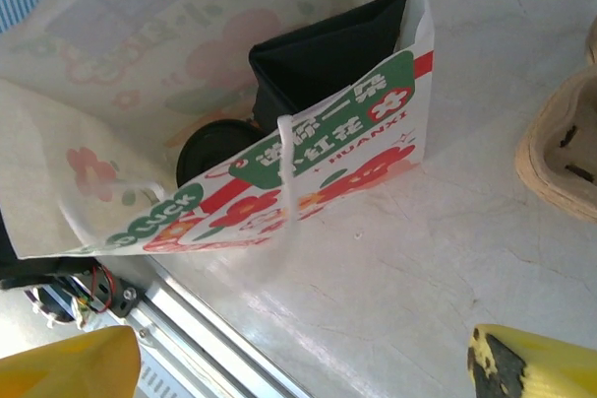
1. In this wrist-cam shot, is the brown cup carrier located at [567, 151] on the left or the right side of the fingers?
Pretty sure it's right.
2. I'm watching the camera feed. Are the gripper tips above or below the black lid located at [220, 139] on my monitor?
The gripper tips appear below the black lid located at [220, 139] in the picture.
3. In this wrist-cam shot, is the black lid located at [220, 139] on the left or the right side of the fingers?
Pretty sure it's left.
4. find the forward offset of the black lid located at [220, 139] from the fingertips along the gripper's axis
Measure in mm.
The black lid located at [220, 139]: 244 millimeters.
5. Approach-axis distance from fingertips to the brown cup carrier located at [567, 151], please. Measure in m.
Looks like 0.238 meters.
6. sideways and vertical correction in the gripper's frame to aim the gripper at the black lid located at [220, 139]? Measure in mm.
It's 66 millimeters left and 26 millimeters down.
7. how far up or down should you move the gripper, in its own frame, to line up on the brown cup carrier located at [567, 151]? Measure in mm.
Move 33 millimeters down.
